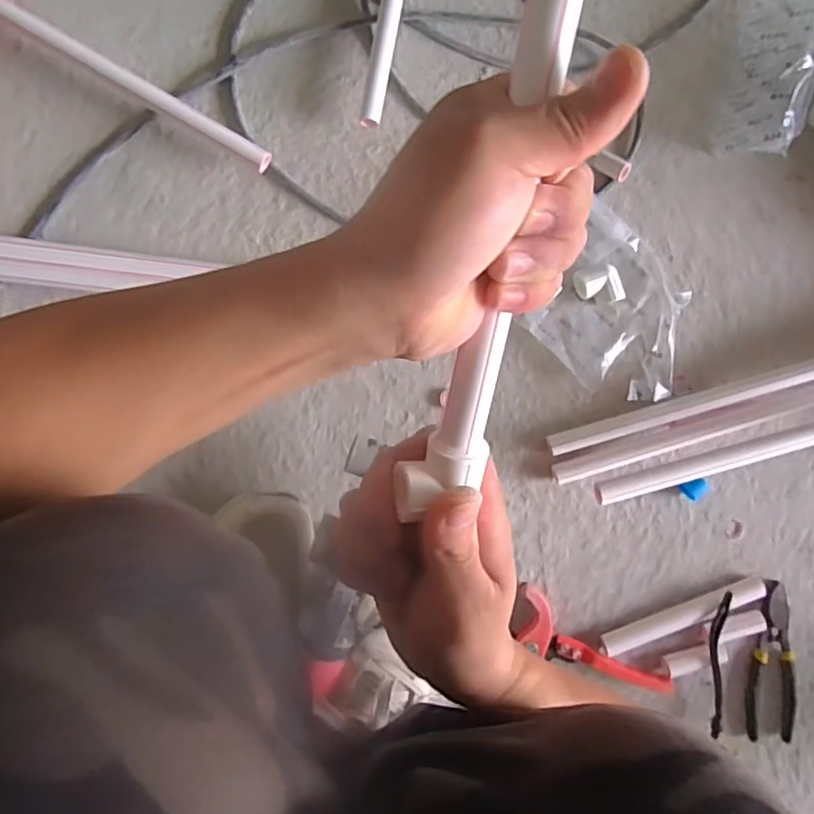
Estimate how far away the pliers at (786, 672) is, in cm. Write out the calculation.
Edges: (781, 583), (781, 740)
Real size across the line of sight ≈ 16.2 cm
Apparent size = 740 - 583 = 157 px
Focal length ≈ 600 px
Distance from the camera = focal length · real size / apparent size = 600 · 16.2 / 157 = 61.9 cm
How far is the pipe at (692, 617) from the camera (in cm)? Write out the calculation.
Edges: (601, 650), (764, 582)
Real size across the line of sight ≈ 17.8 cm
Apparent size = √((764 - 601)² + (650 - 582)²) = 177 px
Distance from the camera = focal length · real size / apparent size = 600 · 17.8 / 177 = 60.3 cm
